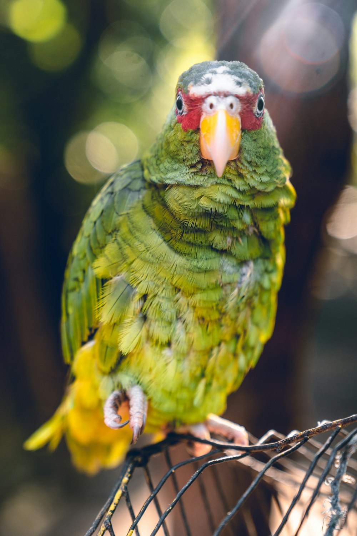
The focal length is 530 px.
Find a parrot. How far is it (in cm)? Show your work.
Position in the image: (175, 276)
Endpoints: (95, 472), (249, 70)
Size in pixels = sqrt((249 - 95)^2 + (472 - 70)^2) = 430 px
True size: about 21.5 cm
Distance from the camera = focal length * true size / size in pixels = 530 * 21.5 / 430 = 26.5 cm
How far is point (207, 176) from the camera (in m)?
0.252
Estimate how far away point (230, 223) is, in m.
0.257
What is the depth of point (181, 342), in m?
0.264
